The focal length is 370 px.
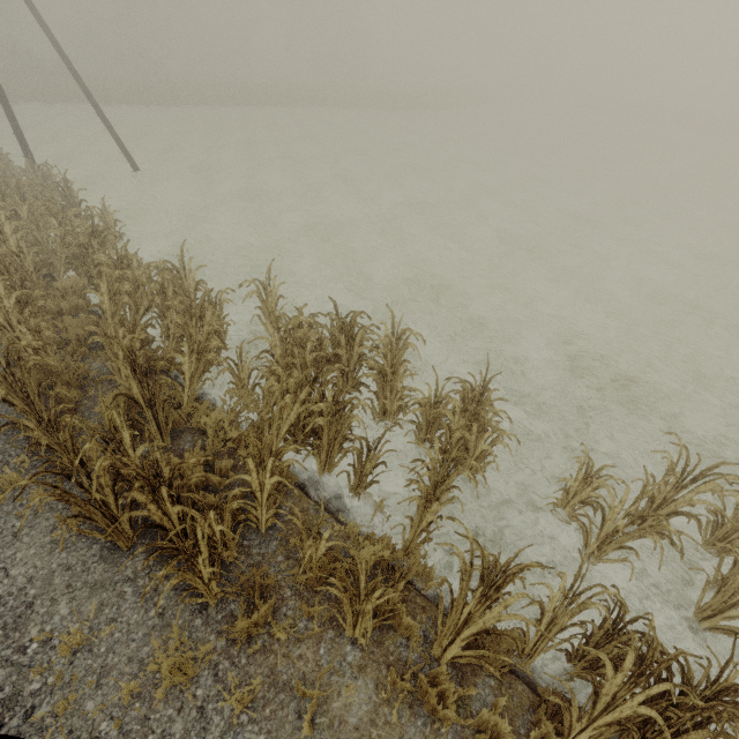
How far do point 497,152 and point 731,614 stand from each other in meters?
31.7

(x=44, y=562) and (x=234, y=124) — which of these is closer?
(x=44, y=562)

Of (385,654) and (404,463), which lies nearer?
(385,654)

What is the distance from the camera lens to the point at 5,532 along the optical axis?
450 cm

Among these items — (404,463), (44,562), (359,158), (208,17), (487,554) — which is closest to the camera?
(487,554)

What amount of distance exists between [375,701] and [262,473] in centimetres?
244

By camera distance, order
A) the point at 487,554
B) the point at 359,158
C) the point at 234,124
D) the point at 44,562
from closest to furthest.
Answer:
the point at 487,554, the point at 44,562, the point at 359,158, the point at 234,124

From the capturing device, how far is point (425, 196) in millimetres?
18828

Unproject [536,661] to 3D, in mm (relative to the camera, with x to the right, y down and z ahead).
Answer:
(1875, 3276, 4152)

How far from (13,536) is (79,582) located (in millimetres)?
1169

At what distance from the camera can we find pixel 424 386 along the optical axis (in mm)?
7766

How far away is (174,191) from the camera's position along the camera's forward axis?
1692 centimetres

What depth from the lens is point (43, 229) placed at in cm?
1014

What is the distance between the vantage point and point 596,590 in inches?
192

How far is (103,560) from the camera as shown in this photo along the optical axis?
4.33 meters

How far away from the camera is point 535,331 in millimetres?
9727

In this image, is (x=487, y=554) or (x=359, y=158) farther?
(x=359, y=158)

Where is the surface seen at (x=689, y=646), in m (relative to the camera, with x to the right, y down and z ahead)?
(3.87, 3.34, 4.46)
